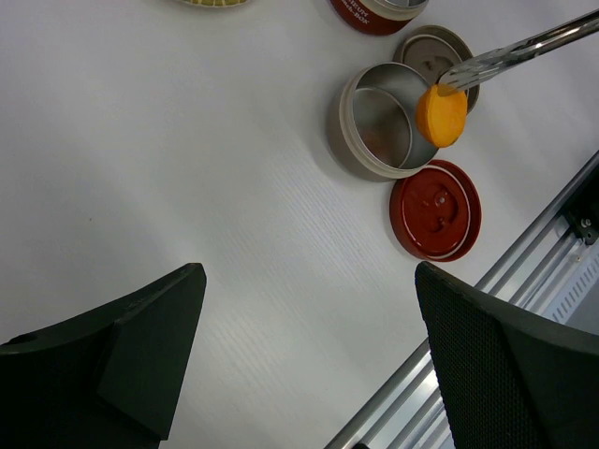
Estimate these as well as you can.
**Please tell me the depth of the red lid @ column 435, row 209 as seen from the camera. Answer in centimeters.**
42

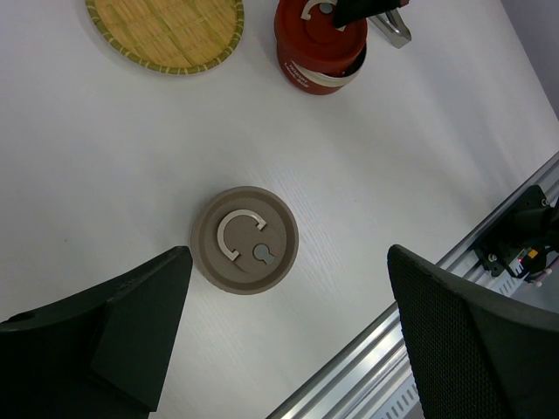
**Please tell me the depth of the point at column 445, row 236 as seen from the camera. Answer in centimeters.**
54

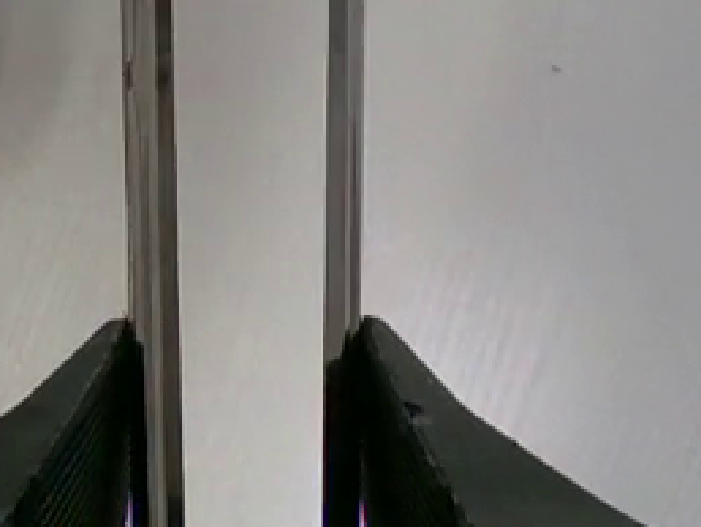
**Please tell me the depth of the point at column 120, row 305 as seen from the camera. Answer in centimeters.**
39

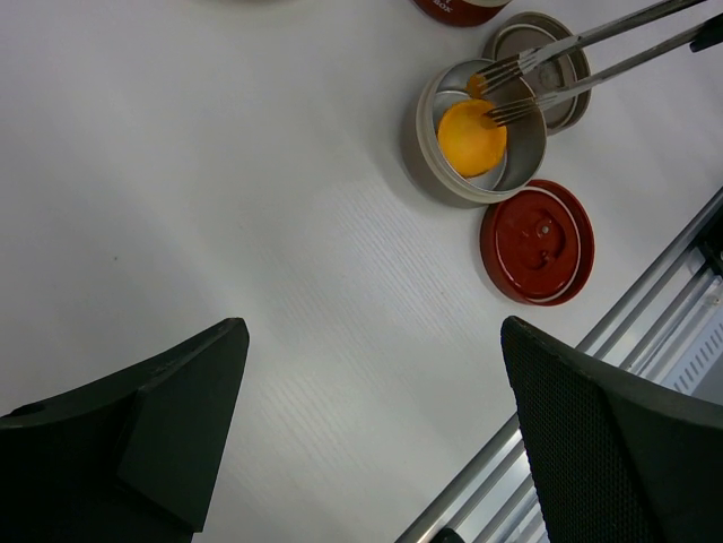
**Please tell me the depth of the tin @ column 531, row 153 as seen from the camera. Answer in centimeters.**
37

